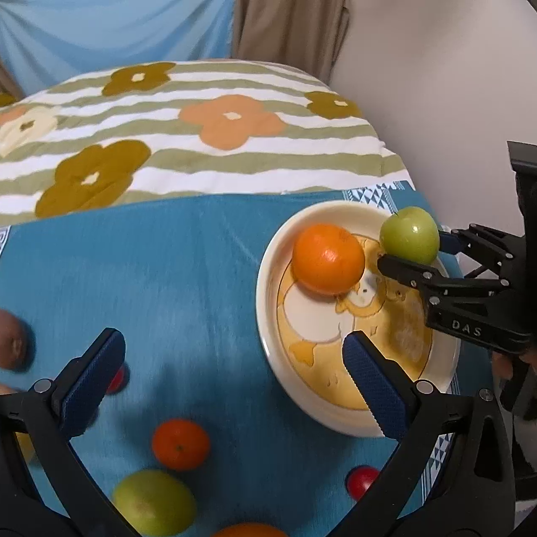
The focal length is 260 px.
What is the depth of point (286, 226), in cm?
19.5
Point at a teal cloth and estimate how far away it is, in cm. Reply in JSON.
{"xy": [153, 273], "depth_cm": 20.4}
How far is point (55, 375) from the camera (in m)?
0.152
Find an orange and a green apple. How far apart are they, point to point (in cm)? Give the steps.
Orange: at (328, 259), depth: about 17.2 cm
Green apple: at (410, 235), depth: about 16.5 cm
Gap across the image: about 7.2 cm
Depth gap = 17.2 - 16.5 = 0.7 cm
Distance = sqrt(gap across the image^2 + depth gap^2) = sqrt(7.2^2 + 0.7^2) = 7.2 cm
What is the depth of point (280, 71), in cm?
84.6
